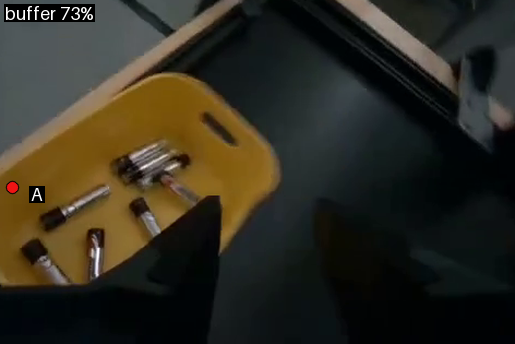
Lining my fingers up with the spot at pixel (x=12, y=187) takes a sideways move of 12.1 cm left.
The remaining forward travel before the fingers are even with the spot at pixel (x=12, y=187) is 6.2 cm.
